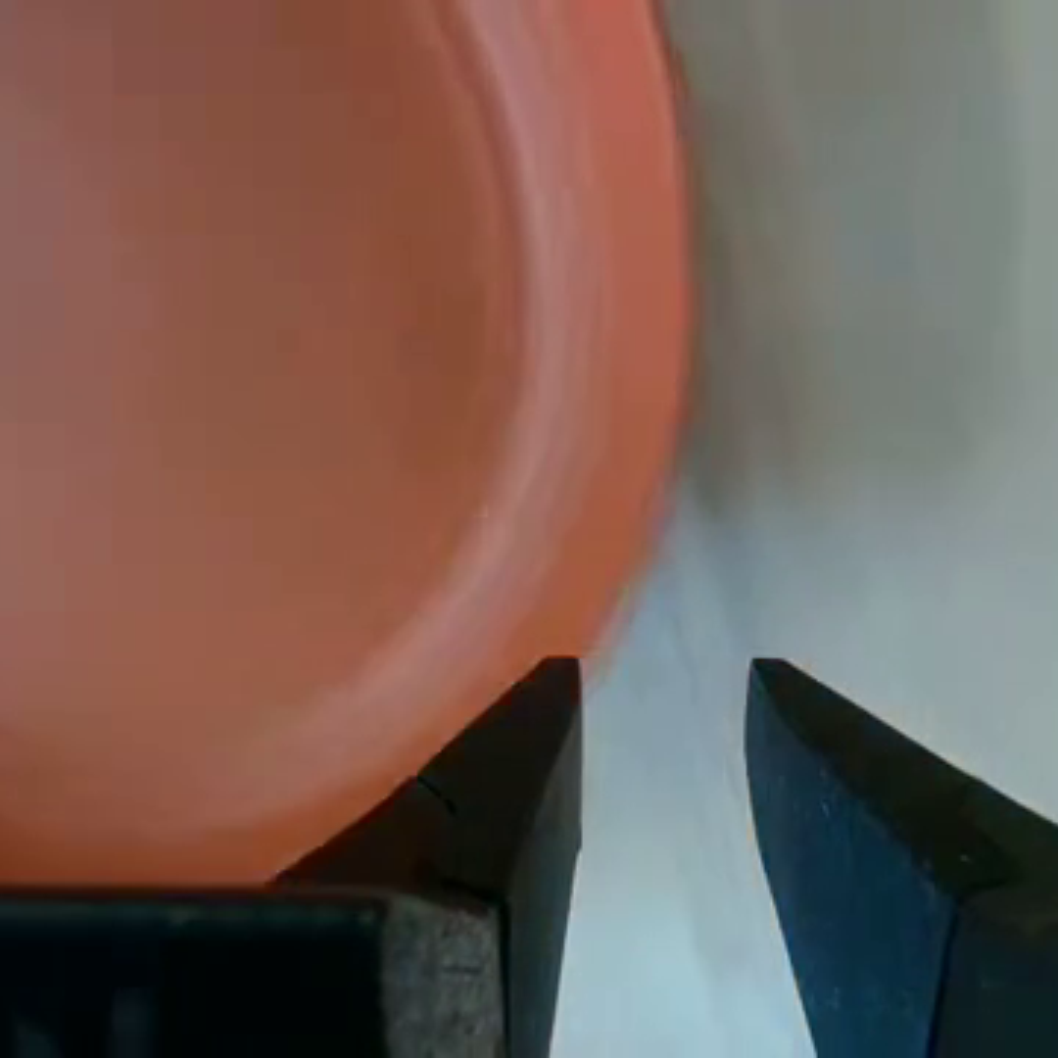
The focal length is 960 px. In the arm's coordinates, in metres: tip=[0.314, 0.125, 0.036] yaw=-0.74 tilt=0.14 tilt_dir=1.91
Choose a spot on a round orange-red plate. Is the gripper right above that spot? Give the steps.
Round orange-red plate: pixel (166, 292)
Spot straight below the gripper: (687, 572)
Error right in the image ≈ -0.080 m
Error up in the image ≈ 0.045 m
Image right, in the arm's axes = (cos(yaw), sin(yaw)) = (cos(-0.74), sin(-0.74)) = (0.738, -0.674)
Image up, in the arm's axes = (-sin(yaw), cos(yaw)) = (0.674, 0.738)
Move = error right * image right + error up * image up = -0.080 * (0.738, -0.674) + 0.045 * (0.674, 0.738) = (-0.029, 0.087) m
Goal = tip + move = (0.314, 0.125) + (-0.029, 0.087) = (0.285, 0.212) m
Length of the move = sqrt((-0.029)^2 + 0.087^2) = 0.092 m
Lined up (within 0.02 m)? 0.092 >= 0.02, so no
